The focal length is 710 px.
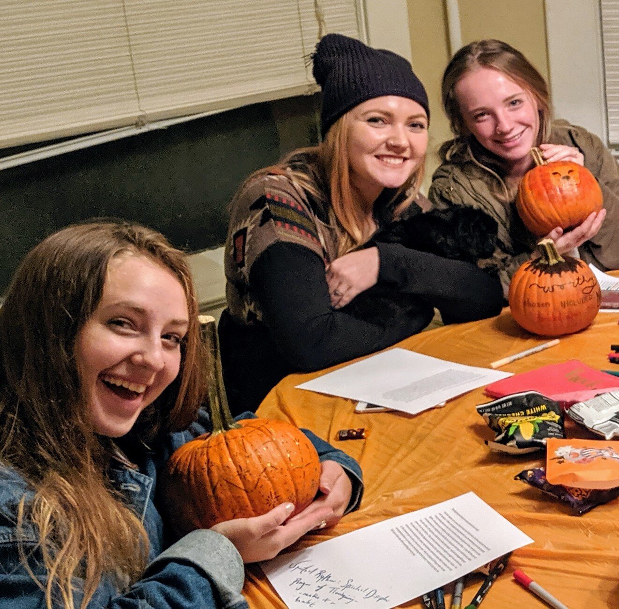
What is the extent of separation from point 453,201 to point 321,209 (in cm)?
57

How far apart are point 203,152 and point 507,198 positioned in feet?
4.13

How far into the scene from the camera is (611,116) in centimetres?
290

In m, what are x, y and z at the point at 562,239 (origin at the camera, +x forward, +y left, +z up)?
(2.17, -0.77, 0.20)

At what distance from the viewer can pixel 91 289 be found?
0.96m

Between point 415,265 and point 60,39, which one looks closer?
point 415,265

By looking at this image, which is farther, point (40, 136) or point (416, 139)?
point (40, 136)

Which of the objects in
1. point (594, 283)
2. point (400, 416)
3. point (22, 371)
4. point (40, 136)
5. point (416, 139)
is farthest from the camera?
point (40, 136)

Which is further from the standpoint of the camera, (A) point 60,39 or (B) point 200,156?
(B) point 200,156

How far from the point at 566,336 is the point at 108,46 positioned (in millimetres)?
1840

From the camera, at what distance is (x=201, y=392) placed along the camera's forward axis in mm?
1218

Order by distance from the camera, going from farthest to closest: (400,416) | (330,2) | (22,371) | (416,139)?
(330,2), (416,139), (400,416), (22,371)

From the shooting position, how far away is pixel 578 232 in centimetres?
216

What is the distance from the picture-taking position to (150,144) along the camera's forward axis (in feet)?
9.20

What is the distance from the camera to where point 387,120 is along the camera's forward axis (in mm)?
2062

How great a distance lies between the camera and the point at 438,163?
3295 mm

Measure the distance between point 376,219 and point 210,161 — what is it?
1.02m

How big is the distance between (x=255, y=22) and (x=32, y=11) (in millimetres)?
833

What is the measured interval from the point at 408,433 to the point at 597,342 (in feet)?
1.90

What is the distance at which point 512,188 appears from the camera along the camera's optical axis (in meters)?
2.40

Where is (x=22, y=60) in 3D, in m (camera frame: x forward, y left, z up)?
(2.39, 0.96, 0.82)

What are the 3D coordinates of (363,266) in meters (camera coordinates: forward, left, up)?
(1.93, -0.15, 0.10)

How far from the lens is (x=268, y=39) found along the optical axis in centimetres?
283
